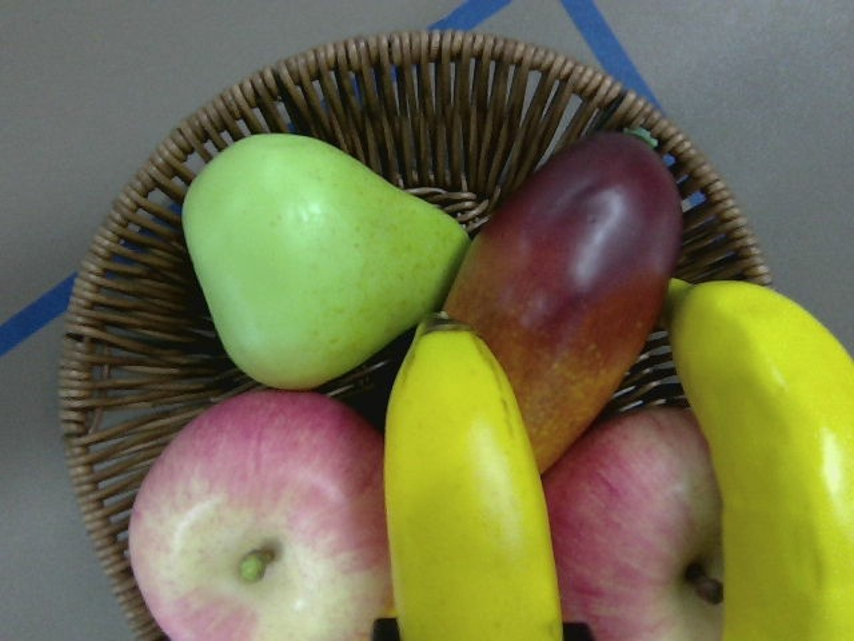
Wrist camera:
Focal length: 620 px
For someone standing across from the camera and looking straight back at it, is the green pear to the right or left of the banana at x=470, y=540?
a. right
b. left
a
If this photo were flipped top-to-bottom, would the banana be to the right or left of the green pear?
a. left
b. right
b
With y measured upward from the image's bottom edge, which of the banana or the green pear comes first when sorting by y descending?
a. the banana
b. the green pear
b
